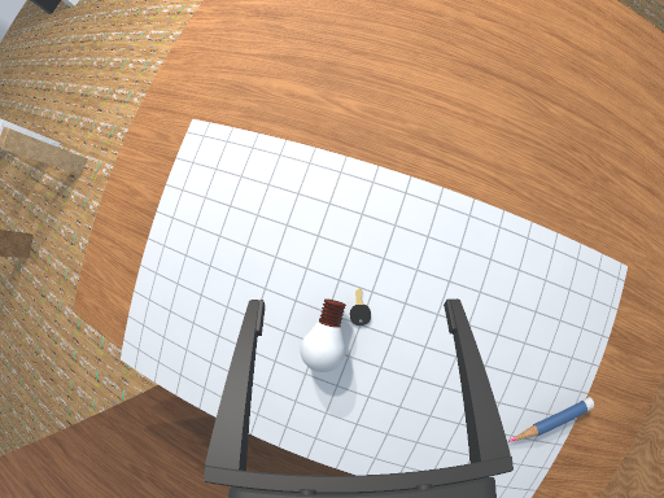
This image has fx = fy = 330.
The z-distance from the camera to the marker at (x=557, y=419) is 31.5 centimeters.
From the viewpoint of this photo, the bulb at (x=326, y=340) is 33.6 centimeters away.
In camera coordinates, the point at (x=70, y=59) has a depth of 141.1 centimeters.
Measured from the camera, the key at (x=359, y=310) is 37.4 centimeters away.
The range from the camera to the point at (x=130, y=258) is 42.7 centimeters.
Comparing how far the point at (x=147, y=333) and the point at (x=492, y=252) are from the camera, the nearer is the point at (x=492, y=252).
